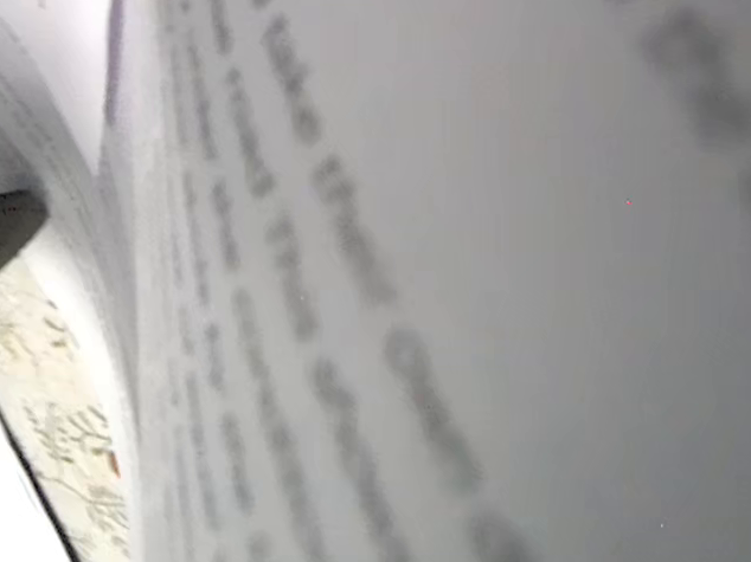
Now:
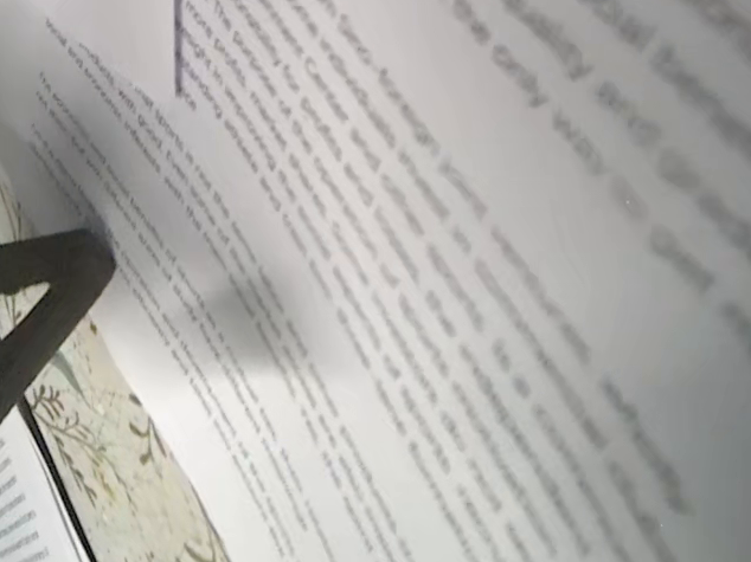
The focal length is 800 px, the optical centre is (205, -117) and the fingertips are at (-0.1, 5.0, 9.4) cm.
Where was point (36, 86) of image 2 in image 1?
out of view
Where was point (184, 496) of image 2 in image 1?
[92, 374]
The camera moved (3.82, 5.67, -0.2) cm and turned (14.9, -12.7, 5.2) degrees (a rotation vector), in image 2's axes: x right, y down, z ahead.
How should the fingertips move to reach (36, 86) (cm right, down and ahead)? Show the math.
Same point in image 1: out of view, so can't triangulate
Depth ≈ 21.8 cm
Right of the camera ≈ -4.6 cm
Down from the camera ≈ 5.2 cm
From the fingertips = (right, down, depth) − fingertips = (-4.6, 5.2, 21.8) − (-0.1, 5.0, 9.4) = (-4.5, 0.2, 12.4) cm
Would closing now pinch that exact spot? no
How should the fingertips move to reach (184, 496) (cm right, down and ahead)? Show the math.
Same point in image 1: (92, 374)
Lens distortion: small
Without the rotation = (92, 374) rotated by (-14.9, 12.7, -5.2) degrees = (332, 726)
Shift in y = 726 − 496 = 230 px
Pixels from centre = 726 − (-117) = 843 px
Depth = (focal length × move down − pixels from centre × move ahead) ÷ shift = (800 × 5.67 − 843 × (-0.2)) ÷ 230 = (4536 − (-168.6)) ÷ 230 = 4704.6 ÷ 230 = 20.5 cm
Right of the camera ≈ -0.5 cm
Down from the camera ≈ 14.8 cm
From the fingertips = (right, down, depth) − fingertips = (-0.5, 14.8, 20.5) − (-0.1, 5.0, 9.4) = (-0.4, 9.8, 11.1) cm
Would closing now pinch that exact spot? no
